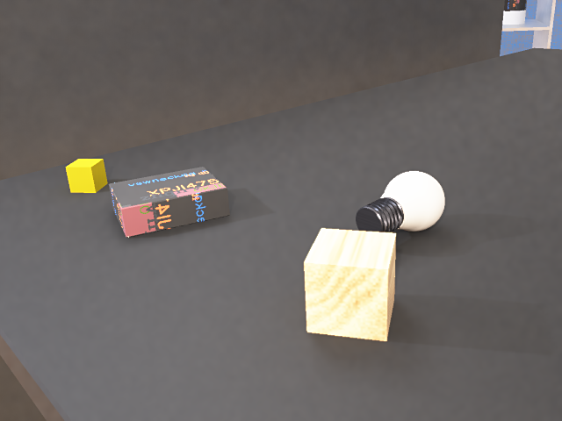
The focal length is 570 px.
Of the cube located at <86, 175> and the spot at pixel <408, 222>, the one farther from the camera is the cube located at <86, 175>.
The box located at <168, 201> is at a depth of 46.7 cm.
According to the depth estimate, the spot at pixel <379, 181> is 55.5 cm from the camera.
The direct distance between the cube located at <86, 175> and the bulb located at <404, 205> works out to 32.1 cm.
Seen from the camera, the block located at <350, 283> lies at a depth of 30.8 cm.
